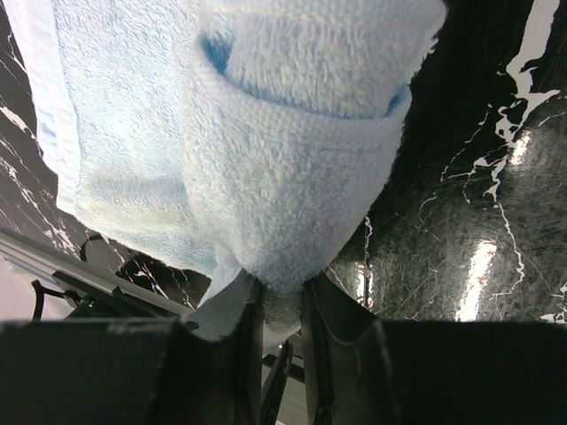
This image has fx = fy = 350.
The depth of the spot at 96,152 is 190 mm.
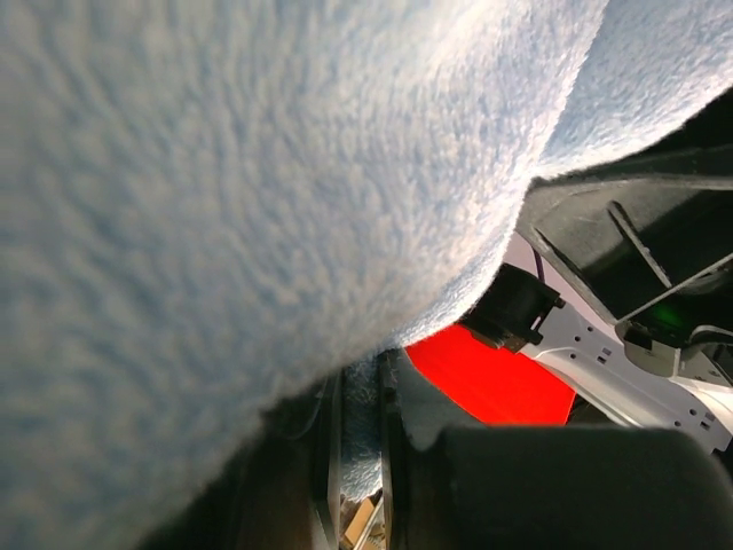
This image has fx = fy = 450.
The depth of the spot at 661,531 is 29 mm.
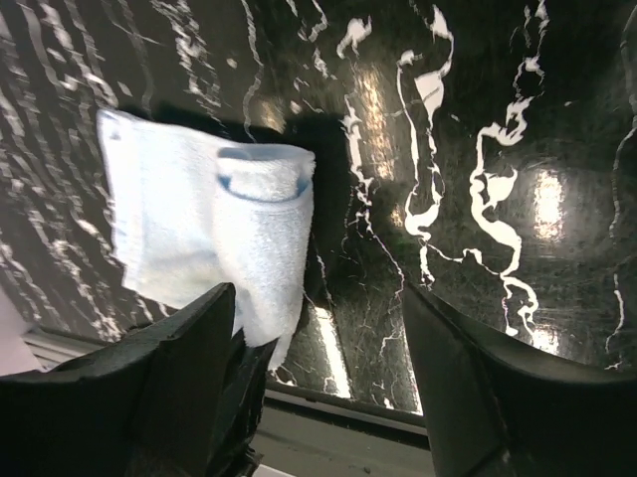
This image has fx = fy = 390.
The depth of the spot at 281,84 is 229 mm.
